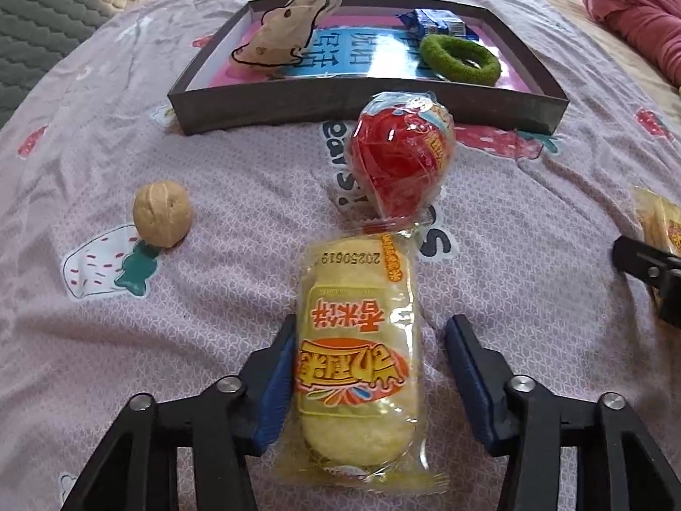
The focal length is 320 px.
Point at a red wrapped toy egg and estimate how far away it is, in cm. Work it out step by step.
Pixel: (400, 153)
Opposite edges: (351, 133), (445, 174)
Size in pixels = √((445 - 351)² + (174 - 133)²) = 103 px
Real size ≈ 4.5 cm
Depth = focal length · real size / size in pixels = 320 · 4.5 / 103 = 14.0 cm
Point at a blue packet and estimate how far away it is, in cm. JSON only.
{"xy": [436, 21], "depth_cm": 27.3}
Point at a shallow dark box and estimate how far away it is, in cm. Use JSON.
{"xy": [328, 100], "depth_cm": 19.7}
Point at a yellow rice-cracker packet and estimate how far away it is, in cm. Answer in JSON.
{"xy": [358, 350], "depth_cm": 9.1}
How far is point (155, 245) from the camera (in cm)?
13.2
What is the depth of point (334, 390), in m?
0.084
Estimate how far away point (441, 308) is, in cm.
12.8
